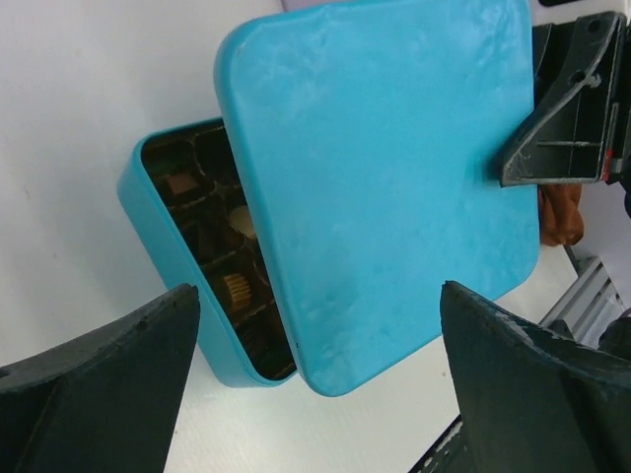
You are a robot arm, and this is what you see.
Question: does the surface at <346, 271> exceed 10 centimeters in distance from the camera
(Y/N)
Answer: Y

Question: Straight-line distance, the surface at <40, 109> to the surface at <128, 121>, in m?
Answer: about 0.056 meters

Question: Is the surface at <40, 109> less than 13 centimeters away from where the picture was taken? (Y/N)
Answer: N

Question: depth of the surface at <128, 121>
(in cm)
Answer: about 32.6 centimeters

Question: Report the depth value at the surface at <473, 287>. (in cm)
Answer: about 24.7 centimeters

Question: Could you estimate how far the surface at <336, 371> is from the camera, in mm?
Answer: about 211 millimeters

